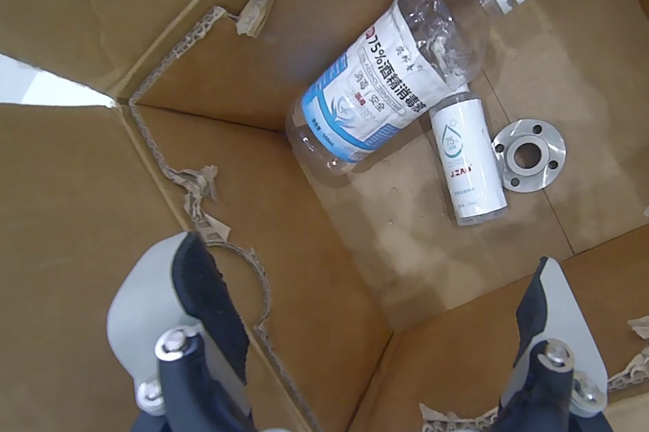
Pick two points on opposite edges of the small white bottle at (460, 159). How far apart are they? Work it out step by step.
True size ≈ 3.9 cm
Endpoints: (442, 164), (493, 151)
Size in the image = √((493 − 442)² + (164 − 151)²) = 53 px
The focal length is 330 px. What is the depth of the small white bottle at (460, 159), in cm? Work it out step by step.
Distance = focal length × true size ÷ size in the image = 330 × 3.9 ÷ 53 = 24.3 cm
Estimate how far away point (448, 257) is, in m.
0.296
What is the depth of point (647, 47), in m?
0.224
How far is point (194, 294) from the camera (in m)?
0.091
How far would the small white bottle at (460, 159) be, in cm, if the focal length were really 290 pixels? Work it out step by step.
Distance = focal length × true size ÷ size in the image = 290 × 3.9 ÷ 53 = 21.3 cm
